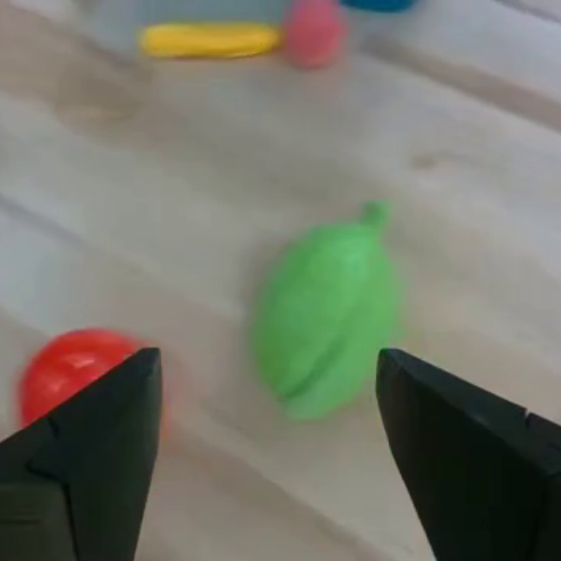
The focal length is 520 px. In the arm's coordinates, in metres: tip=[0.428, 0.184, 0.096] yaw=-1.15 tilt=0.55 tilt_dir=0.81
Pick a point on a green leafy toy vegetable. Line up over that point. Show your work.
Green leafy toy vegetable: pixel (326, 310)
Where the gripper would land: (310, 365)
Offset right in the picture ≈ 0.006 m
Offset up in the picture ≈ 0.018 m
Picture right, in the arm's axes = (cos(yaw), sin(yaw)) = (cos(-1.15), sin(-1.15)) = (0.408, -0.913)
Picture up, in the arm's axes = (-sin(yaw), cos(yaw)) = (0.913, 0.408)
Move = offset right × picture right + offset up × picture up = 0.006 × (0.408, -0.913) + 0.018 × (0.913, 0.408) = (0.019, 0.002) m
Goal = tip + move = (0.428, 0.184) + (0.019, 0.002) = (0.447, 0.186) m
Length of the move = √(0.019² + 0.002²) = 0.019 m
Lined up already (within 0.02 m)? 0.019 < 0.02, so yes
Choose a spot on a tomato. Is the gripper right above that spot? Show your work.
Tomato: pixel (87, 350)
Where the gripper would land: (310, 365)
Offset right in the picture ≈ -0.083 m
Offset up in the picture ≈ 0.005 m
Picture right, in the arm's axes = (cos(yaw), sin(yaw)) = (cos(-1.15), sin(-1.15)) = (0.408, -0.913)
Picture up, in the arm's axes = (-sin(yaw), cos(yaw)) = (0.913, 0.408)
Move = offset right × picture right + offset up × picture up = -0.083 × (0.408, -0.913) + 0.005 × (0.913, 0.408) = (-0.029, 0.078) m
Goal = tip + move = (0.428, 0.184) + (-0.029, 0.078) = (0.399, 0.262) m
Length of the move = √((-0.029)² + 0.078²) = 0.083 m
Lined up (within 0.02 m)? 0.083 ≥ 0.02, so no
